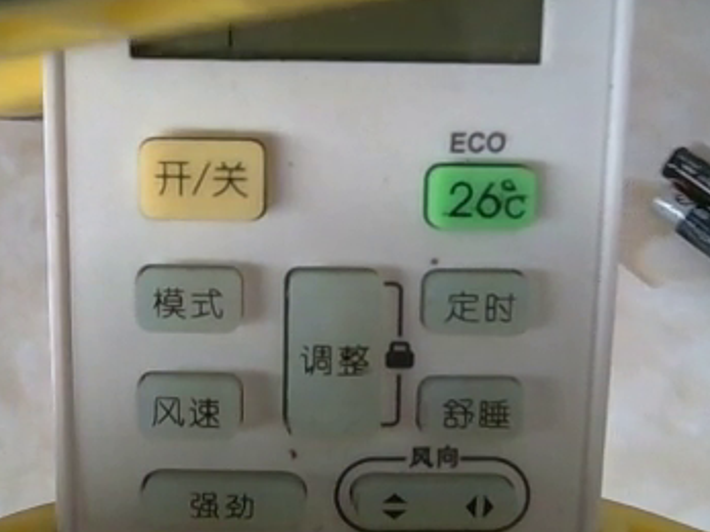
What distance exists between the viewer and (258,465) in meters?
0.08

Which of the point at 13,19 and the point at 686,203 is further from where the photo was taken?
the point at 686,203

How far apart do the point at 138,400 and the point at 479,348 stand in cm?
3.2

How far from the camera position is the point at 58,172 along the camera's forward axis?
73 millimetres

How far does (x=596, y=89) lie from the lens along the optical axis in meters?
0.07

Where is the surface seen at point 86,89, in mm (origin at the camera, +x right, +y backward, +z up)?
(-24, -71, 16)

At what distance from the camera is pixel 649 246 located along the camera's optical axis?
0.776 ft

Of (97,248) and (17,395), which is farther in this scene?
(17,395)

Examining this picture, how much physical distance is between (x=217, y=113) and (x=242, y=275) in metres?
0.01

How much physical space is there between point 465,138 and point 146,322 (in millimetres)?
34

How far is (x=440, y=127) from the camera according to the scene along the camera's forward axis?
0.237ft

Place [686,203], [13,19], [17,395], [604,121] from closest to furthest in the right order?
[13,19] < [604,121] < [686,203] < [17,395]

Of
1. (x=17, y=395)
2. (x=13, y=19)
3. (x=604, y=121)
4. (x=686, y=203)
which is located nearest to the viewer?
(x=13, y=19)

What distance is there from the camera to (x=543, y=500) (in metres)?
0.08

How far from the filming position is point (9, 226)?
1.181ft

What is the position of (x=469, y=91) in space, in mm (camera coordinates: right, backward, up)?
(10, -72, 16)

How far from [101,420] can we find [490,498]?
3.8 centimetres

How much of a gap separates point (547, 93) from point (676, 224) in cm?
17.2

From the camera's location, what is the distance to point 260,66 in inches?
2.80

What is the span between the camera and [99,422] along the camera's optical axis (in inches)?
2.98

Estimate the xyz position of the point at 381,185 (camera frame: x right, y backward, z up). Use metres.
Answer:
(0.002, -0.073, 0.007)

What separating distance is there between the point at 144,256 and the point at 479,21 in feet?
0.12

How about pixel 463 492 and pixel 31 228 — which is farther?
pixel 31 228
